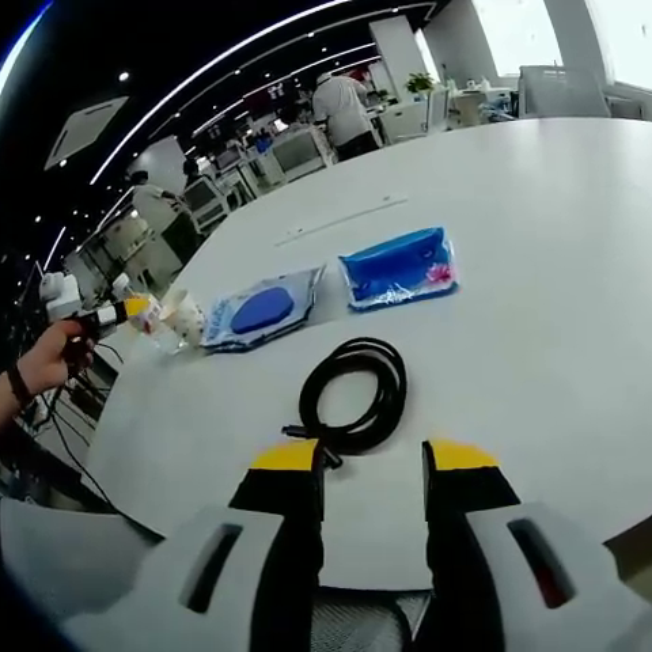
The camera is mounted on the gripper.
Q: Guess the length of the blue packet at (398, 266).
A: Roughly 5.2 inches at its longest.
Q: What's the camera's distance to the blue packet at (398, 266)?
A: About 13.4 inches from the camera.
